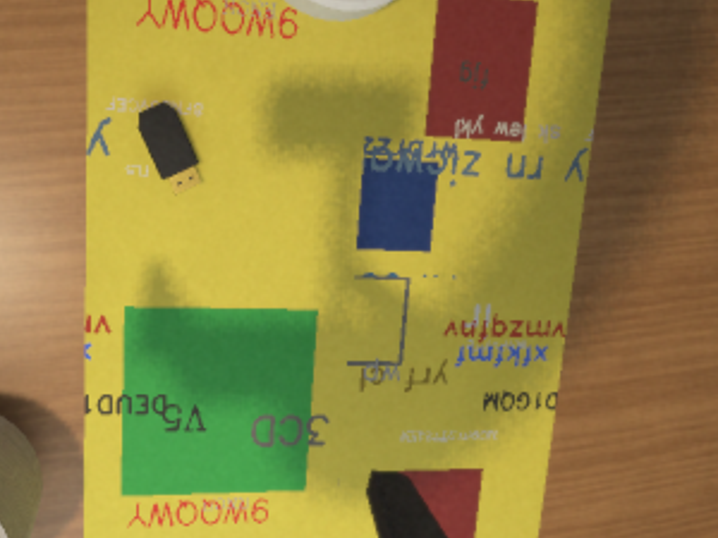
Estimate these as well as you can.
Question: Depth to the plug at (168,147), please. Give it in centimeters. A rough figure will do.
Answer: 28cm

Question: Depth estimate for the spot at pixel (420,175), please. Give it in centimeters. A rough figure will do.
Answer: 34cm

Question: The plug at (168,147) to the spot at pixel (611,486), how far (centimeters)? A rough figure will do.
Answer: 34cm

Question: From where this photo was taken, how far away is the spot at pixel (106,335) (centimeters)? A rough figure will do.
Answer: 28cm

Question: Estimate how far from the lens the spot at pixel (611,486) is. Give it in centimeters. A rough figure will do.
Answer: 42cm

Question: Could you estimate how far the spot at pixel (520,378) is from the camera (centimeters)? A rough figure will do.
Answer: 38cm

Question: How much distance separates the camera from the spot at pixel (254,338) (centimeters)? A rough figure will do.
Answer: 31cm

